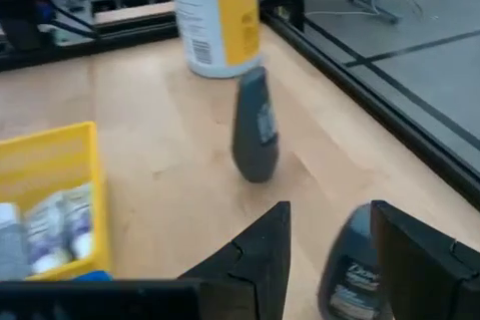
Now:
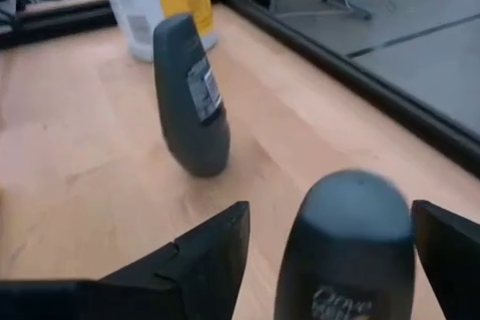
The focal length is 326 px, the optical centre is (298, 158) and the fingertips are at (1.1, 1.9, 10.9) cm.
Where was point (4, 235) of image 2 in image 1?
[114, 214]
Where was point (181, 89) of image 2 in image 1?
[252, 121]
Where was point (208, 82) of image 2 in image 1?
[270, 116]
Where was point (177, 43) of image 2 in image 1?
[254, 91]
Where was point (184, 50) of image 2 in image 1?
[259, 96]
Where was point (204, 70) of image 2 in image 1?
[268, 107]
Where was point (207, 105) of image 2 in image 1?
[268, 132]
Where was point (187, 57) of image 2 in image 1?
[260, 100]
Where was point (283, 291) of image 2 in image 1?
[328, 268]
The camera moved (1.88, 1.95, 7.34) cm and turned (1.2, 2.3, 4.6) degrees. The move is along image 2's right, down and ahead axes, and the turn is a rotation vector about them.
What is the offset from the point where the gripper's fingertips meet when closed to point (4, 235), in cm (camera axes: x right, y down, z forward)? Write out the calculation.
Same point in image 1: (114, 214)
Lens distortion: small
With the camera's turn undone = (114, 214) rotated by (-1.2, -2.3, -4.6) degrees = (101, 238)
Shift in x = 101 - 4 = 97 px
Pixels from centre = 101 - 298 = -197 px
Depth = (focal length * move right - pixels from centre * move ahead) / shift = (326 * 1.88 - (-197) * 7.34) / 97 = (612.88 - (-1445.98)) / 97 = 2058.86 / 97 = 21.2 cm
Right of the camera ≈ -19.4 cm
Down from the camera ≈ 5.1 cm
From the fingertips = (right, down, depth) - fingertips = (-19.4, 5.1, 21.2) - (1.1, 1.9, 10.9) = (-20.5, 3.2, 10.3) cm
If I closed now, would that point be between the fingertips? no
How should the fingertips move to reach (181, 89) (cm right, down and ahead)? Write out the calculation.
Same point in image 1: (252, 121)
Lens distortion: small
With the camera's turn undone = (252, 121) rotated by (-1.2, -2.3, -4.6) degrees = (236, 132)
Shift in x = 236 - 181 = 55 px
Pixels from centre = 236 - 298 = -62 px
Depth = (focal length * move right - pixels from centre * move ahead) / shift = (326 * 1.88 - (-62) * 7.34) / 55 = (612.88 - (-455.08)) / 55 = 1067.96 / 55 = 19.4 cm
Right of the camera = (x - centre x) * depth / focal length = (181 - 298) * 19.4 / 326 = -7.0 cm
Down from the camera = (y - centre y) * depth / focal length = (89 - 158) * 19.4 / 326 = -4.1 cm
From the fingertips = (right, down, depth) - fingertips = (-7.0, -4.1, 19.4) - (1.1, 1.9, 10.9) = (-8.1, -6.0, 8.5) cm
If I closed now, would that point be between the fingertips? no
